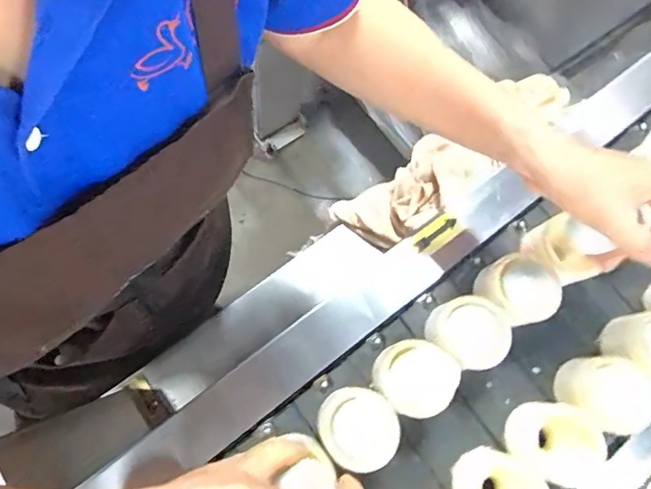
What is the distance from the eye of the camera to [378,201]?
79.2 centimetres

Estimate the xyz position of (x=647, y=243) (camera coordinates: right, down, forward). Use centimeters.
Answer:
(23.3, -0.2, 37.9)

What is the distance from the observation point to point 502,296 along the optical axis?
0.446m

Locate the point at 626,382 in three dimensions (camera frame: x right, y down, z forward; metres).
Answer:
(0.253, 0.115, 0.446)

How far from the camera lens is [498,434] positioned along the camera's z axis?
46.4cm

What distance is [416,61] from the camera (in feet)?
1.301

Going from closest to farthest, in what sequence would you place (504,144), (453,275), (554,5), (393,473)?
(504,144) < (393,473) < (453,275) < (554,5)

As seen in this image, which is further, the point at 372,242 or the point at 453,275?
the point at 372,242

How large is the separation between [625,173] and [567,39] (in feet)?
4.167

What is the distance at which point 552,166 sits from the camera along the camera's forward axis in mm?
386

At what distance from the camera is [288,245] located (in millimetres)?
1535

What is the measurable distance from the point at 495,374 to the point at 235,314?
370 millimetres

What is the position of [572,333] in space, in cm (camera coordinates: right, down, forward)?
(23.9, 8.6, 50.9)

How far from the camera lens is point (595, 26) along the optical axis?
1355mm

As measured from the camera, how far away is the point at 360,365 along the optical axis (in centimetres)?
46.8

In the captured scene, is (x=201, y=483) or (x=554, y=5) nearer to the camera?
(x=201, y=483)

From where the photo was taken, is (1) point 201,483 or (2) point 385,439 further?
(2) point 385,439

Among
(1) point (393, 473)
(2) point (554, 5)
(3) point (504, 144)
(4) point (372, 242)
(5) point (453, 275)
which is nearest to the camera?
(3) point (504, 144)

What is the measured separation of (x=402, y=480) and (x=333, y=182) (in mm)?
1198

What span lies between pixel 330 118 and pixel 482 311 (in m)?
1.256

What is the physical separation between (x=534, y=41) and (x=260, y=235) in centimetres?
101.8

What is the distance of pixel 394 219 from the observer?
2.537 ft

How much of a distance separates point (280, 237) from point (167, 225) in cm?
121.9
